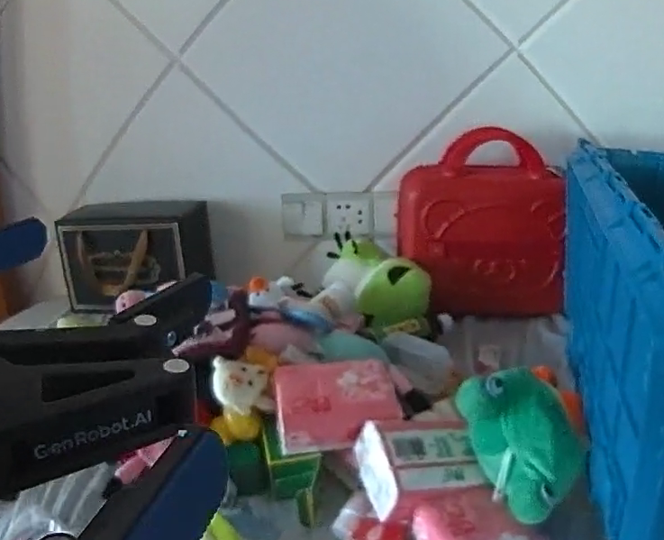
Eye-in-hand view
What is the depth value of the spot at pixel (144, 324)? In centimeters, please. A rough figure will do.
16 centimeters.
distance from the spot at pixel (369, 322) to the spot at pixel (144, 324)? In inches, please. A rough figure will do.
25 inches.
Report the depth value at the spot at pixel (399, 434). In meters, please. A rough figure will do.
0.48 meters.
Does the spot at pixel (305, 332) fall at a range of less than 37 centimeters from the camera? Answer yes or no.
No.
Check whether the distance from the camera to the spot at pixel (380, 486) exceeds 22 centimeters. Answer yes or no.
Yes.
